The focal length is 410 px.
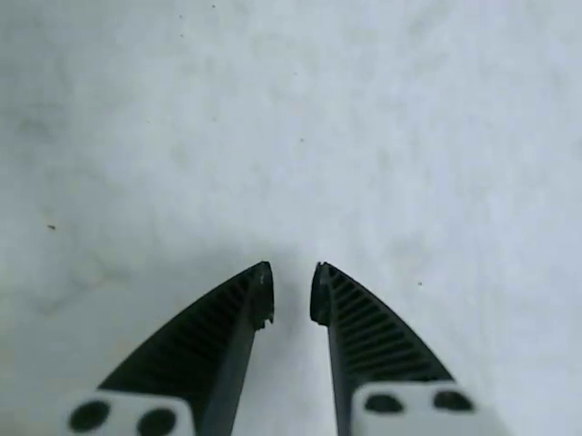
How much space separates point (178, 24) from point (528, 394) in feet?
0.607

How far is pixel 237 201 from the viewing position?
14.7 cm

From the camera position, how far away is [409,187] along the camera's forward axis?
0.148m

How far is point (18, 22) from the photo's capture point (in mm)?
155

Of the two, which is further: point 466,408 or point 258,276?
point 258,276

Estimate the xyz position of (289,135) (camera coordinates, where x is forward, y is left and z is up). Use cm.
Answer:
(15.0, 0.4, 3.0)

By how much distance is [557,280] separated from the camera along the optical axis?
152 mm

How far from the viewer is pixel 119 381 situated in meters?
0.082

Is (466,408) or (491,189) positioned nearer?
(466,408)

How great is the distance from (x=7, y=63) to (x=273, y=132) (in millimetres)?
104

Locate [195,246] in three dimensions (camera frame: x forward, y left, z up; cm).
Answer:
(14.6, 3.7, -1.0)

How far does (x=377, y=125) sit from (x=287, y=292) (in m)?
0.069

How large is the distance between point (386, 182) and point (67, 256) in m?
0.116

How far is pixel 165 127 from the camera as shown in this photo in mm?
150

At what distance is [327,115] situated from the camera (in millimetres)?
151

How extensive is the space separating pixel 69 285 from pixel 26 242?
2.1 centimetres

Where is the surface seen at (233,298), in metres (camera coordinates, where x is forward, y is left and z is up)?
(0.113, 0.018, -0.022)

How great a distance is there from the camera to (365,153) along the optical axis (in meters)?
0.150

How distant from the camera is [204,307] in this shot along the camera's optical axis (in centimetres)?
10.7

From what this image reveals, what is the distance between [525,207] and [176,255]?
0.128 meters

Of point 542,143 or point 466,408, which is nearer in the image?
point 466,408
